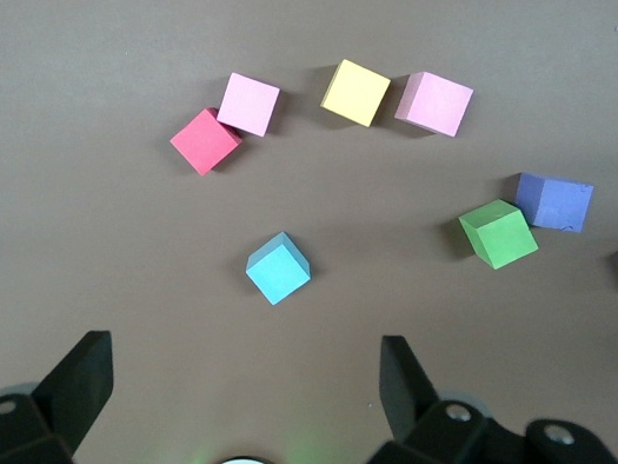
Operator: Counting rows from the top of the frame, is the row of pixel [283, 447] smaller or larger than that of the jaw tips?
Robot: Larger
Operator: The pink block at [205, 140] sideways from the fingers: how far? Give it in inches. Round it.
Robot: Left 3 in
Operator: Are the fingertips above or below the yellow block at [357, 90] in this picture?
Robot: Below
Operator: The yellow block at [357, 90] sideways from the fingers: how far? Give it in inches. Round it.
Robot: Right 4 in
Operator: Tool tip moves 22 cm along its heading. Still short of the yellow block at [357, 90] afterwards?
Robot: Yes
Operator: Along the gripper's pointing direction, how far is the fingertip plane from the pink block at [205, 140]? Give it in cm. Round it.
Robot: 40 cm
